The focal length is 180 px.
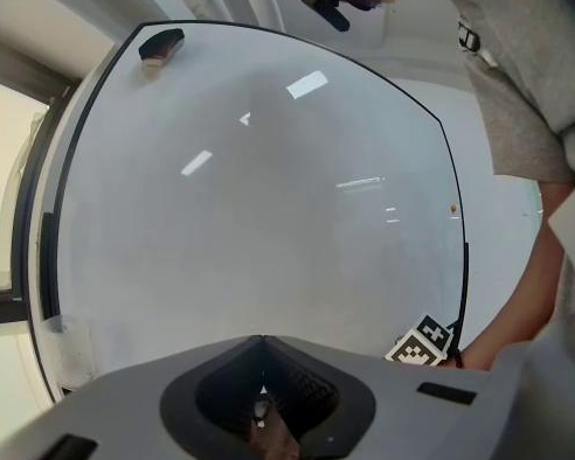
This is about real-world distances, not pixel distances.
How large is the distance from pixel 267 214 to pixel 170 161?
0.587 ft

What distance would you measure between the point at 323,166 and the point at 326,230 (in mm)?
125

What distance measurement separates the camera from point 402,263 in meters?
0.39

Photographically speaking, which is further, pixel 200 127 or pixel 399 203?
pixel 399 203

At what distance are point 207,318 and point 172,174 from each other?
0.23 metres

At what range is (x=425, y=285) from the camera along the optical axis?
1.405 feet

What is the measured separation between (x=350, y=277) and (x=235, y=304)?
0.716ft

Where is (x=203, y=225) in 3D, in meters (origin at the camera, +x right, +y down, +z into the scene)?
(-0.124, -0.008, 0.245)

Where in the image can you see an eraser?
[159,48]

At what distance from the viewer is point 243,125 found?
289 mm

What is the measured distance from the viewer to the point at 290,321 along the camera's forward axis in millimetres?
275

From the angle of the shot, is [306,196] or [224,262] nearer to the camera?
[224,262]

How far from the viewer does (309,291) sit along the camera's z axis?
29.3 centimetres

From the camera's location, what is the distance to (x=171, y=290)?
0.705 feet

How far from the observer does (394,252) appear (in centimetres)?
38.1

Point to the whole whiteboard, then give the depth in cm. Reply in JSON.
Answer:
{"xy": [258, 196], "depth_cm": 28.2}

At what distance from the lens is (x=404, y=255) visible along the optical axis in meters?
0.40

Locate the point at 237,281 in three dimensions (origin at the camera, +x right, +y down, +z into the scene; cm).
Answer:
(-7.5, 7.9, 25.2)

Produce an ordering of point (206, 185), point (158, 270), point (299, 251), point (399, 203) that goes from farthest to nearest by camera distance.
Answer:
point (399, 203) > point (299, 251) > point (206, 185) > point (158, 270)
